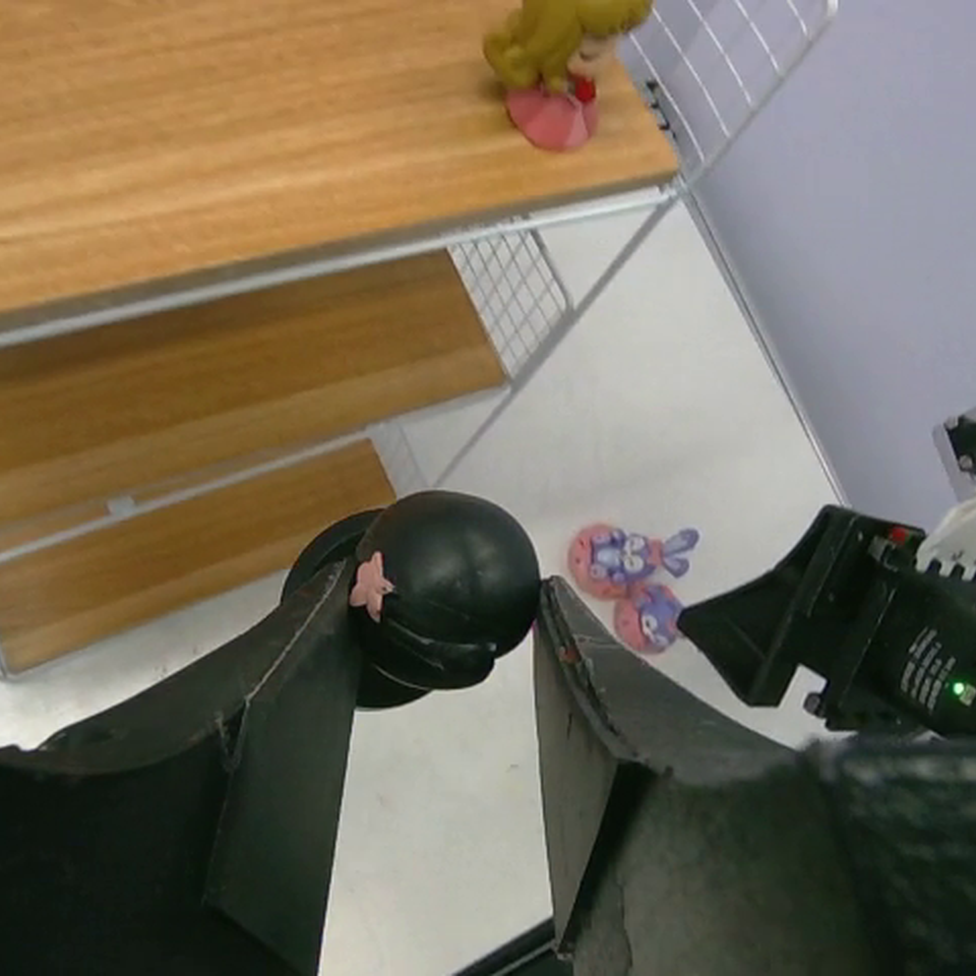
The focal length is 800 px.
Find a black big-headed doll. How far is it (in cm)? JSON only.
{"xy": [440, 590], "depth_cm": 13.0}
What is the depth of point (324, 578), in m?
0.135
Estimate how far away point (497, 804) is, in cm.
59.2
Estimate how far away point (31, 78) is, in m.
0.203
